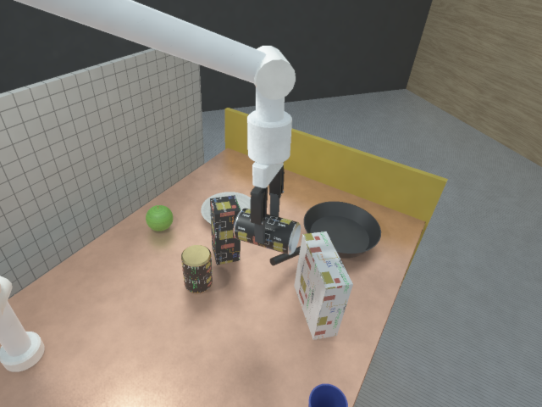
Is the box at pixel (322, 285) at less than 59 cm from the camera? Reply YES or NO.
NO

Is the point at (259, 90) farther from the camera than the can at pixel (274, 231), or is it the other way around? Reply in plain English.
Given the point at (259, 90) and the can at pixel (274, 231), the farther one from the lens is the can at pixel (274, 231).

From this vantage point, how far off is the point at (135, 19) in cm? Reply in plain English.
As far as I can tell, the point at (135, 19) is 45.0 cm from the camera.

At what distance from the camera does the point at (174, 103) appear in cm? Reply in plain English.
The distance from the camera to the point at (174, 103) is 138.6 cm.

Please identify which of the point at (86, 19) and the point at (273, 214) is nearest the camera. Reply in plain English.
Of the point at (86, 19) and the point at (273, 214), the shallower in depth is the point at (86, 19).

